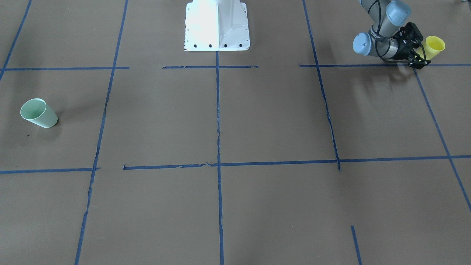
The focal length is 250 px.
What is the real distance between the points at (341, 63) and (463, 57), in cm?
54.0
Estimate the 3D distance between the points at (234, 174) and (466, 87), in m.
0.998
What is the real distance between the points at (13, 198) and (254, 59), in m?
0.927
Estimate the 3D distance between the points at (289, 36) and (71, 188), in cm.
98.2
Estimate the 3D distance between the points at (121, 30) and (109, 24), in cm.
6.4
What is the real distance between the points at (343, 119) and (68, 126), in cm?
96.5
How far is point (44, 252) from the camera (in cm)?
71.2
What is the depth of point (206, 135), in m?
0.878
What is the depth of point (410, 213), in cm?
79.5
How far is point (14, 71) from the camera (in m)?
0.943
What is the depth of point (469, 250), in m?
0.756
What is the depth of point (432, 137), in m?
0.917
